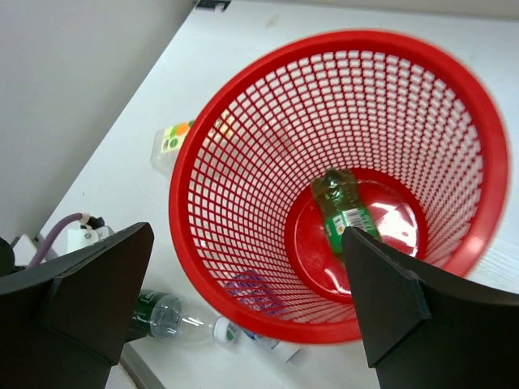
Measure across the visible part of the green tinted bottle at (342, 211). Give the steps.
Physical size ≈ 5.6 cm
Edge pixels: (322, 221), (363, 203)
Apparent size = √((363 − 322)² + (221 − 203)²) = 45 px
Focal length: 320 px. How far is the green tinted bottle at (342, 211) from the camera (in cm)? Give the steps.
Depth = focal length × physical size ÷ apparent size = 320 × 5.6 ÷ 45 = 39.8 cm
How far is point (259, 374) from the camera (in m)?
0.406
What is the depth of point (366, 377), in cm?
35.6
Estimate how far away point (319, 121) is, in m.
0.375
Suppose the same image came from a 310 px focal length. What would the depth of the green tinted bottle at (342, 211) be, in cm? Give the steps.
Depth = focal length × physical size ÷ apparent size = 310 × 5.6 ÷ 45 = 38.6 cm
